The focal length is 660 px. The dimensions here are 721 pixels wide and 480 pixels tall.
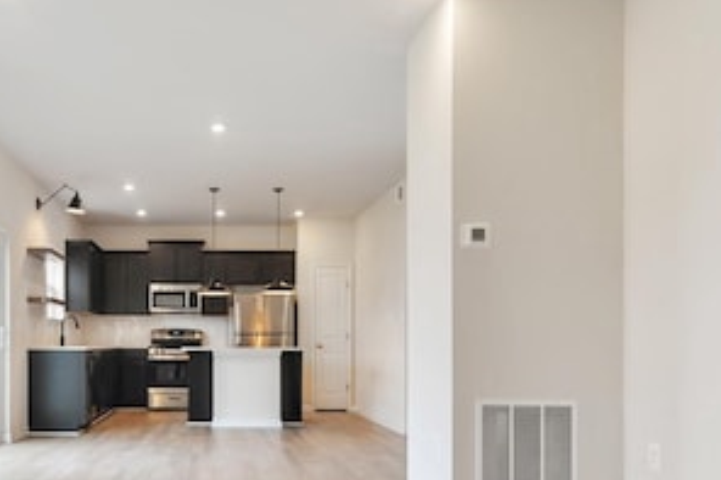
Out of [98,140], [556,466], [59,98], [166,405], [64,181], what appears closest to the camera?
[556,466]

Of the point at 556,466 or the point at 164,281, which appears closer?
the point at 556,466

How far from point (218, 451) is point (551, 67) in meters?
3.90

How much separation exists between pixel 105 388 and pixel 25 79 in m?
4.82

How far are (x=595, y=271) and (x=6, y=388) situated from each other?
5.17 meters

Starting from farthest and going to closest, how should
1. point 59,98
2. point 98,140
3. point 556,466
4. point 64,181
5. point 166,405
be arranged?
point 166,405
point 64,181
point 98,140
point 59,98
point 556,466

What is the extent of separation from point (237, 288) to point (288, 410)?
7.91ft

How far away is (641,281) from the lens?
3.59 meters

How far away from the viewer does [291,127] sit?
5747 mm

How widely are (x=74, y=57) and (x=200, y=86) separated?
3.04ft

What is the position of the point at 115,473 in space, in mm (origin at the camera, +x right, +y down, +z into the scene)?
(-1780, 1709, 4379)

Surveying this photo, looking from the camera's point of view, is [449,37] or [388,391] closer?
[449,37]

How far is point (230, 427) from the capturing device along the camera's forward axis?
23.9 feet

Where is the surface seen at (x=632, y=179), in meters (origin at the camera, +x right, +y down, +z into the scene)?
(1.28, -0.26, 3.74)

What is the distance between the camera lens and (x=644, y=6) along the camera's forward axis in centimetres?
378

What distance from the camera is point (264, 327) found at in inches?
357

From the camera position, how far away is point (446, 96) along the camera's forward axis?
3783mm

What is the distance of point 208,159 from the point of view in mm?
6463

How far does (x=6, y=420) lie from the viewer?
5661mm

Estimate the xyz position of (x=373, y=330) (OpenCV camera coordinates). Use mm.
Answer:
(123, 1236, 8968)

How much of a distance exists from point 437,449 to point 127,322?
22.2ft

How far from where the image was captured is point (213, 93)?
15.9ft

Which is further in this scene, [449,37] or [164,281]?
[164,281]
